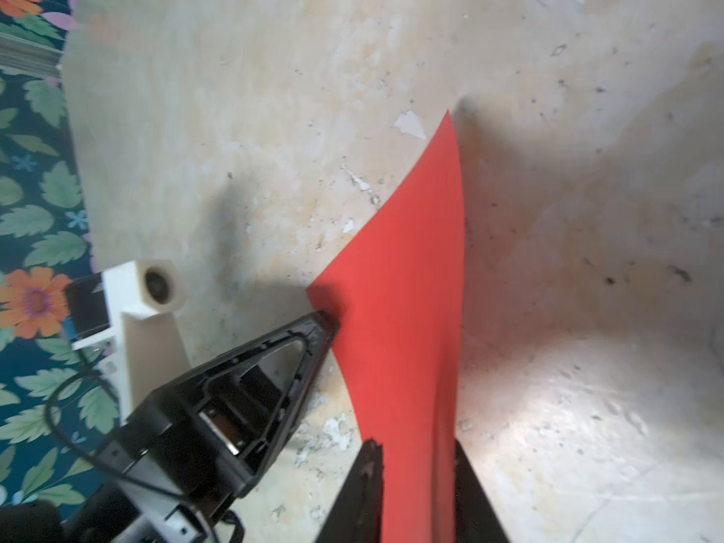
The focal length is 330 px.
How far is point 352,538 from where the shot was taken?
0.067m

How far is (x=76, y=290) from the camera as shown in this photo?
21.3 cm

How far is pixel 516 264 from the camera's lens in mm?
131

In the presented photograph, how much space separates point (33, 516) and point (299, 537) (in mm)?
166

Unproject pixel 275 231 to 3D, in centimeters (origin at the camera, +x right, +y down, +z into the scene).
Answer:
(-6.1, -2.8, 24.9)

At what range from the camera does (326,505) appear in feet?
0.789

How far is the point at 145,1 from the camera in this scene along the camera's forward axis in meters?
0.365

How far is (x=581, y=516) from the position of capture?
124 millimetres

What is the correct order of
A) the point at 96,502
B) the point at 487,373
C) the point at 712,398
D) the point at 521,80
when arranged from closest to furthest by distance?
the point at 712,398 → the point at 521,80 → the point at 487,373 → the point at 96,502

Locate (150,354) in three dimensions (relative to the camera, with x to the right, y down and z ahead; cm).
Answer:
(-12.3, 4.5, 21.1)

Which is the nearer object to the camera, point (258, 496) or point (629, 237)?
point (629, 237)

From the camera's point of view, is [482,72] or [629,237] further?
[482,72]

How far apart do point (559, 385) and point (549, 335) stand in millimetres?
19

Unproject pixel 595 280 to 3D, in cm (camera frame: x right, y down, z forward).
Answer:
(8.6, 0.3, 11.2)

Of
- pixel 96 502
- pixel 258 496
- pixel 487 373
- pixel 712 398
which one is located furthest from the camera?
pixel 258 496

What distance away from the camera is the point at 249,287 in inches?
11.10

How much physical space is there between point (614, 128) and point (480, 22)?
69 mm

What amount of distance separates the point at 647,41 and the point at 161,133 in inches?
16.21

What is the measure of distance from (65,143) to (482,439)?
809 mm

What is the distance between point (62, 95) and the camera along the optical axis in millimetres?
655

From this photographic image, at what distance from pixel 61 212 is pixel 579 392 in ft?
2.594

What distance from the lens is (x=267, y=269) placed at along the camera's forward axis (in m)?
0.260

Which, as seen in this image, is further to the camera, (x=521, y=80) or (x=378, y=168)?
(x=378, y=168)
